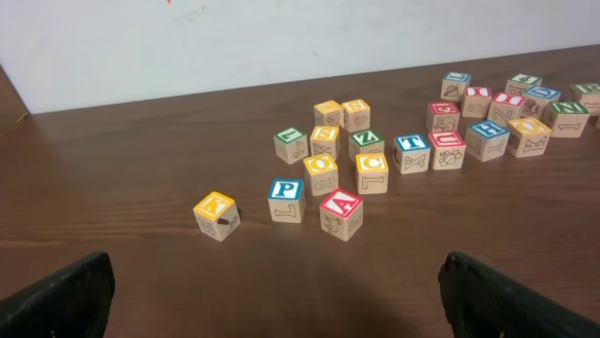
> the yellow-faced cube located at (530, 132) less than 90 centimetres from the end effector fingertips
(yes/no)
Yes.
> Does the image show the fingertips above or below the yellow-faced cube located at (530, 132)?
In the image, the fingertips are below the yellow-faced cube located at (530, 132).
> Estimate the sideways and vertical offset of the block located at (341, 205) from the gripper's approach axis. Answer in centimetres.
To line the gripper up with the block located at (341, 205) in its own frame, it should move 6 centimetres to the right and 10 centimetres down.
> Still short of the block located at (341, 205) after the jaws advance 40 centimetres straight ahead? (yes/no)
No.
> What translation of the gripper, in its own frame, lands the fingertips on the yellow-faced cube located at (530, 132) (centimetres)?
The hand-frame displacement from the fingertips to the yellow-faced cube located at (530, 132) is 27 centimetres to the right, 6 centimetres down and 25 centimetres forward.
